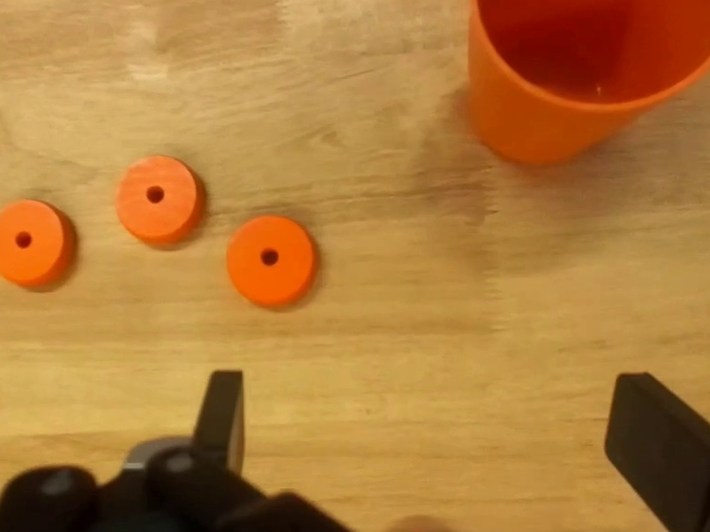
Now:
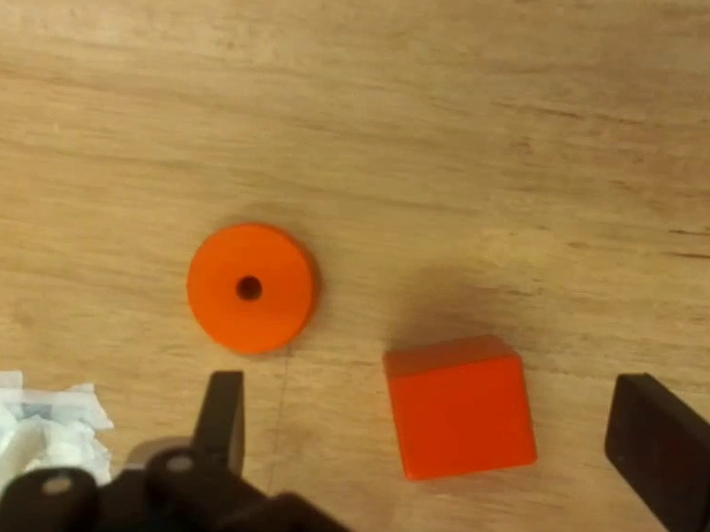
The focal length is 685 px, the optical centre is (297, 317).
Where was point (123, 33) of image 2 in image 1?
[292, 415]
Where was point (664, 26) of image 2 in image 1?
[663, 351]
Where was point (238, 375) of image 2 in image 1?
on the gripper
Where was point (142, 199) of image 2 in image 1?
hidden
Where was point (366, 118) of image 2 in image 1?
[473, 445]
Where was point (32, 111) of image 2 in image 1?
hidden
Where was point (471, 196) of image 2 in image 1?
[561, 487]
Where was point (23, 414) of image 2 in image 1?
out of view
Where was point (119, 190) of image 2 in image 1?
hidden
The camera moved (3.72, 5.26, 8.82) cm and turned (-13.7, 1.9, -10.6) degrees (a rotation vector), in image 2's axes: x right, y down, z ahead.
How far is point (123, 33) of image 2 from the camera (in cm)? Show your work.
Same point in image 1: (292, 415)
Lens distortion: small
Without the rotation = (292, 415) rotated by (13.7, -1.9, 10.6) degrees = (267, 247)
Parallax in y = 247 - 33 = 214 px
Pixels from centre = 247 - 317 = -70 px
Depth = (focal length × move down - pixels from centre × move ahead) / parallax = (685 × 5.26 - (-70) × 8.82) / 214 = (3603.1 - (-617.4)) / 214 = 4220.5 / 214 = 19.7 cm
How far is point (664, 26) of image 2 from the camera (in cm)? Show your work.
Same point in image 1: (663, 351)
Lens distortion: small
Without the rotation = (663, 351) rotated by (13.7, -1.9, 10.6) degrees = (639, 252)
Parallax in y = 252 - 26 = 226 px
Pixels from centre = 252 - 317 = -65 px
Depth = (focal length × move down - pixels from centre × move ahead) / parallax = (685 × 5.26 - (-65) × 8.82) / 226 = (3603.1 - (-573.3)) / 226 = 4176.4 / 226 = 18.5 cm
